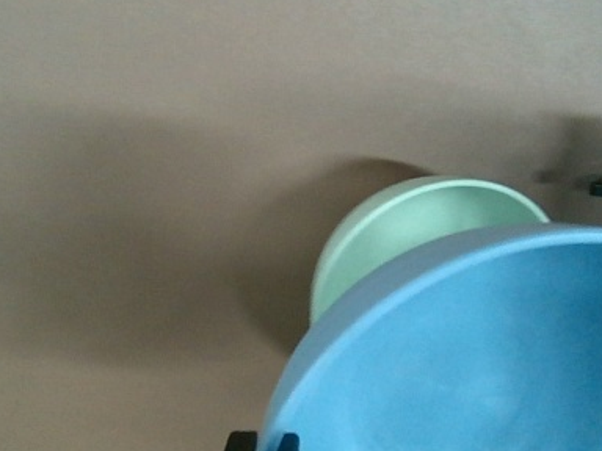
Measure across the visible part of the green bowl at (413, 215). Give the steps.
Real size ≈ 9.8 cm
Edge pixels: (314, 271), (507, 186)
Size in the image = √((507 − 314)² + (271 − 186)²) = 211 px
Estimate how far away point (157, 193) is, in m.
0.311
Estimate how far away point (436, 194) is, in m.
0.313
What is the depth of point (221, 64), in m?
0.291
